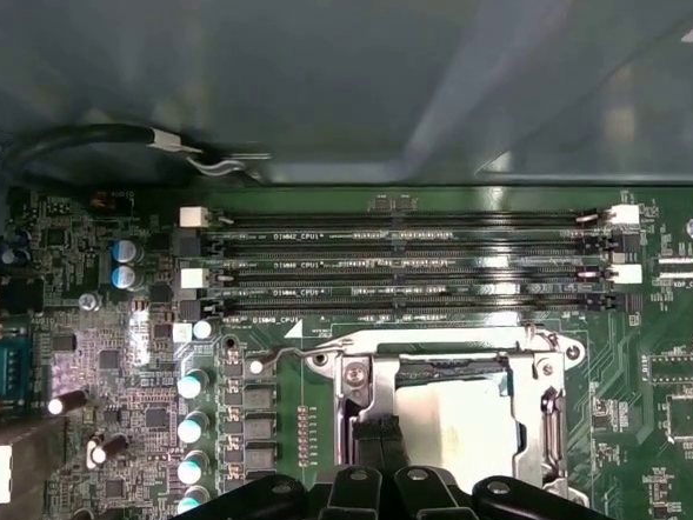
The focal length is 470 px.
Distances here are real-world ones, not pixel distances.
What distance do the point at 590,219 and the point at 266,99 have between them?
127 mm

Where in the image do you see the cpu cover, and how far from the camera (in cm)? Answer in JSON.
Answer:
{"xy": [547, 408], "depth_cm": 16.6}

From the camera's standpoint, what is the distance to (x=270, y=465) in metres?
0.160

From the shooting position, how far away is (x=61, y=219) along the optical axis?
168 mm

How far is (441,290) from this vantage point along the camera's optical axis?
17.1cm

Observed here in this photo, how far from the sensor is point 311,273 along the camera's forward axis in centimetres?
16.9

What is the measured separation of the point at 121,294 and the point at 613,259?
17.5 cm

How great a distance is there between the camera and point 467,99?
0.101 metres

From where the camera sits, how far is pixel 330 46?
0.269ft

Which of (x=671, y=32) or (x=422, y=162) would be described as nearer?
(x=671, y=32)

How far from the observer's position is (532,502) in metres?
0.100

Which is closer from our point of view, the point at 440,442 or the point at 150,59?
the point at 150,59

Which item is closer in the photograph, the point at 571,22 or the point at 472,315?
the point at 571,22

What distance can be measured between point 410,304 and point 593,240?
71 millimetres

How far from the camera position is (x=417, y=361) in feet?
0.547

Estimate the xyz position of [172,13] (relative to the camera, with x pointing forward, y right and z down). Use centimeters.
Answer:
(7.2, -2.7, -3.8)

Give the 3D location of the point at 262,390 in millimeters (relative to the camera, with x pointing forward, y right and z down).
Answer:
(161, -29, 45)

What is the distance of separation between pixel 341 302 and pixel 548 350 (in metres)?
0.078
